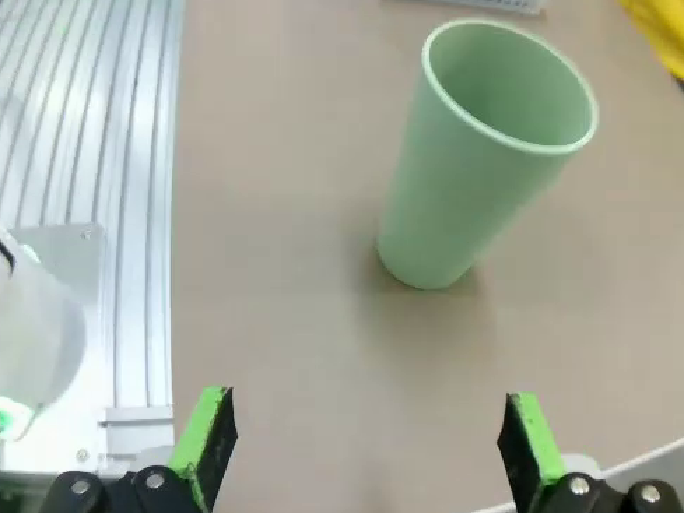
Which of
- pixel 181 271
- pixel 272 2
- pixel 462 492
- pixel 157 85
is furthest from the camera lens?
pixel 157 85

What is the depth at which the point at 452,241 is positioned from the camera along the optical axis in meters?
0.266

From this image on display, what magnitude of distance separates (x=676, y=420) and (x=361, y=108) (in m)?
0.356

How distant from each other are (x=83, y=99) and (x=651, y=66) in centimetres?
71.6

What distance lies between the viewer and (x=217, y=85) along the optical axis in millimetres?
397

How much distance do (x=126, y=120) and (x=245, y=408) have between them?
15.74 inches

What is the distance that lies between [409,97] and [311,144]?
4.16 inches

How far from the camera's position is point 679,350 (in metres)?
0.342

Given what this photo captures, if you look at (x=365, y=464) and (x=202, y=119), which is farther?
(x=202, y=119)

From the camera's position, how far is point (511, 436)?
125mm

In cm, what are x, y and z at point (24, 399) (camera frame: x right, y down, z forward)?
(-25.7, 11.7, 34.4)

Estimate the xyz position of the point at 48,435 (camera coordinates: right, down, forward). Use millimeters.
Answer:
(-247, 152, 360)

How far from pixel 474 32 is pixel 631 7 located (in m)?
0.619

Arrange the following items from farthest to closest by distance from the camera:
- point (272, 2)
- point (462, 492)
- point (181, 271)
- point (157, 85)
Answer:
point (157, 85) > point (272, 2) > point (181, 271) > point (462, 492)

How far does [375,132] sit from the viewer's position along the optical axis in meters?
0.396

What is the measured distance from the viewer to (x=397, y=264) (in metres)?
0.321

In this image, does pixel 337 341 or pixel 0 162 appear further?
pixel 0 162

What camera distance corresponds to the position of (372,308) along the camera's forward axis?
32.3 centimetres

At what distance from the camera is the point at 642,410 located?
315mm

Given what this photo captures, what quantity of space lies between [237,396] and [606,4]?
0.694 meters

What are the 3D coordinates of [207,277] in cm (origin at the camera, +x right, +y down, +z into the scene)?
(-8.6, 1.4, 31.7)

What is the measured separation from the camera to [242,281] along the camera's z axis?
1.051 feet

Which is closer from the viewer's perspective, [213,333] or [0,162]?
[213,333]
